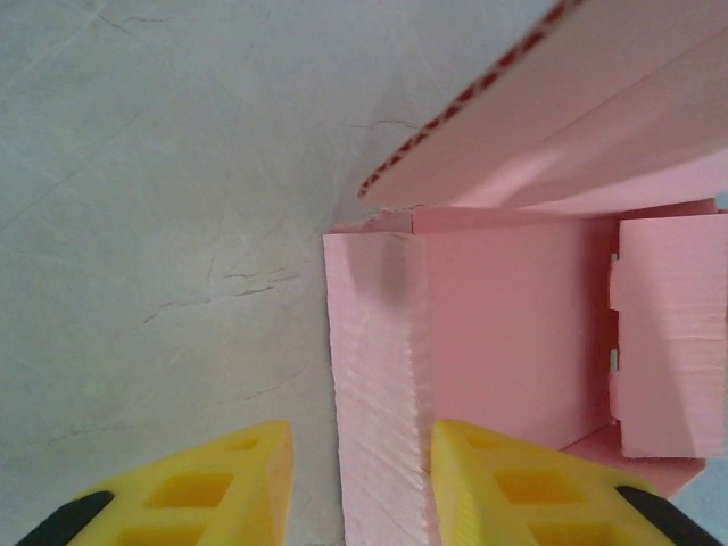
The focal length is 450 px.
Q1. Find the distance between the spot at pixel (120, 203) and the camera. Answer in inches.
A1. 3.8 inches

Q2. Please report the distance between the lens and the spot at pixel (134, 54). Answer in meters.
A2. 0.097 meters

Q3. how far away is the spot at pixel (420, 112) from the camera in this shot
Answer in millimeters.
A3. 141 millimeters

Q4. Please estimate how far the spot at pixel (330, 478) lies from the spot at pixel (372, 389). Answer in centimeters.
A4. 4.0 centimeters

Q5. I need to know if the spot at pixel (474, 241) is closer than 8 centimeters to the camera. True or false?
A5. False

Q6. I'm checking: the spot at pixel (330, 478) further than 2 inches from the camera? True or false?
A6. True

